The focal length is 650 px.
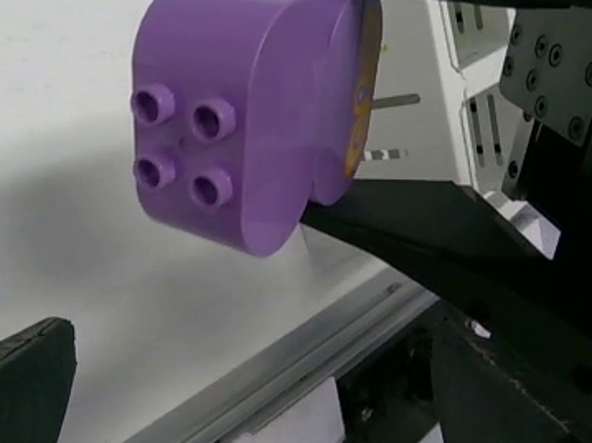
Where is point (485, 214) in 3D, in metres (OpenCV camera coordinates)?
(0.060, -0.002, 0.208)

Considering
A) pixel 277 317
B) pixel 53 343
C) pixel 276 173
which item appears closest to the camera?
pixel 53 343

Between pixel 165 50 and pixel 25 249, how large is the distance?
210 millimetres

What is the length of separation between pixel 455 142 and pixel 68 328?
0.886 ft

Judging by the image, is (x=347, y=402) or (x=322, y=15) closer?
(x=322, y=15)

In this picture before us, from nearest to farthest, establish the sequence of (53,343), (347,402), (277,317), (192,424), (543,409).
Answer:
(543,409), (53,343), (192,424), (277,317), (347,402)

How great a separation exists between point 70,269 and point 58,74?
0.100 metres

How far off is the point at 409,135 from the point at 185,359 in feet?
0.622

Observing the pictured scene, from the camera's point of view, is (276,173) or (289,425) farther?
(289,425)

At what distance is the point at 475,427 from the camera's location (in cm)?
11.4

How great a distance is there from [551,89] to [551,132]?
0.064ft

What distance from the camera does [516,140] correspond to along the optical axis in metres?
0.217

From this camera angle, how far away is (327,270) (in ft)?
1.604

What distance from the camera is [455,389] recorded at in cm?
12.7

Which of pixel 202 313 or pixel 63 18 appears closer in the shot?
pixel 63 18

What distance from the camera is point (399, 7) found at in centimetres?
35.5

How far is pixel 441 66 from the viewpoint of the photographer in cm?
35.5

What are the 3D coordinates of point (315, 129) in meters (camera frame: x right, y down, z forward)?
(0.005, -0.024, 0.170)

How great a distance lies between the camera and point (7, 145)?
1.017 ft

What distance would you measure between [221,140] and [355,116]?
0.062m

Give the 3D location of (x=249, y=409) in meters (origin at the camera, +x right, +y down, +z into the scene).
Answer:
(-0.031, 0.127, 0.430)

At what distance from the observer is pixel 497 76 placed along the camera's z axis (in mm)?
400

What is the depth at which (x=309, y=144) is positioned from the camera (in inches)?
6.67
